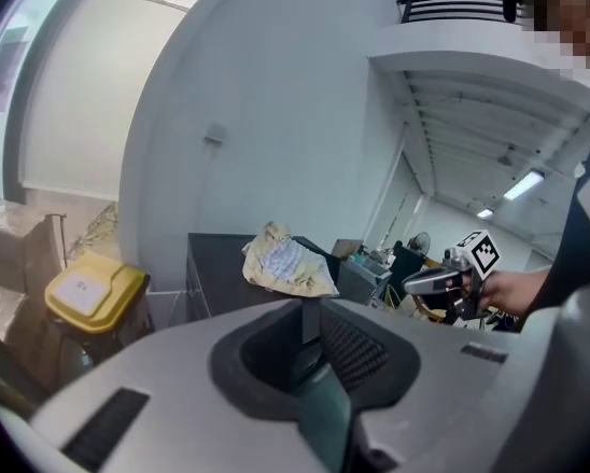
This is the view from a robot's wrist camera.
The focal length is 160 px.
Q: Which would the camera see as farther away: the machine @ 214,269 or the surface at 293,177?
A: The surface at 293,177
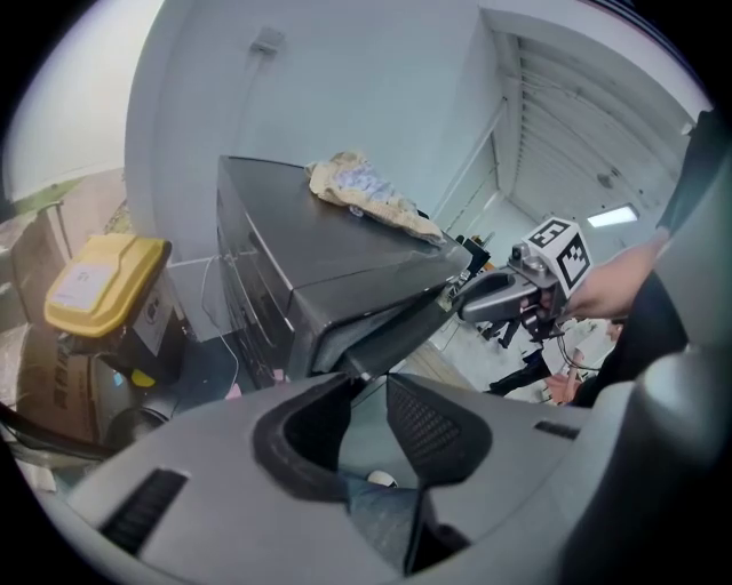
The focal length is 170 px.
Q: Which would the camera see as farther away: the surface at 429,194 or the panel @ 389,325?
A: The surface at 429,194
